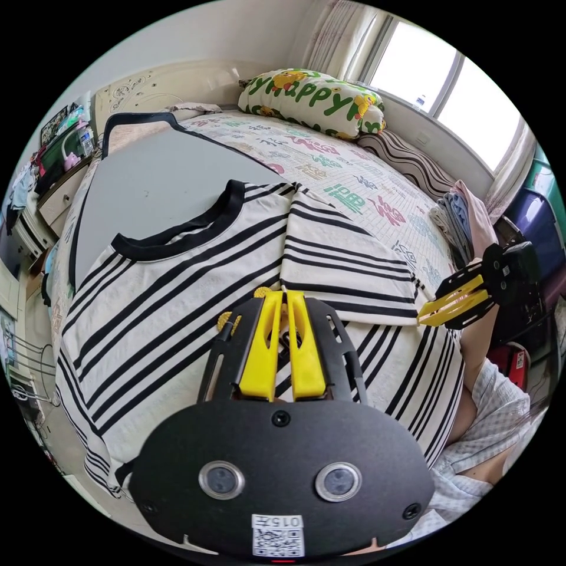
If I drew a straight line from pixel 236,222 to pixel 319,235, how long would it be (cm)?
12 cm
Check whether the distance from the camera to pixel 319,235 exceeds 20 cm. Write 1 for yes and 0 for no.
1
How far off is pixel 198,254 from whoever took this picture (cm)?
18 cm
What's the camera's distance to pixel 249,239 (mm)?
212 mm
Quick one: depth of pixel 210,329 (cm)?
15 cm
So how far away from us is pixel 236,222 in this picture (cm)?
22 cm
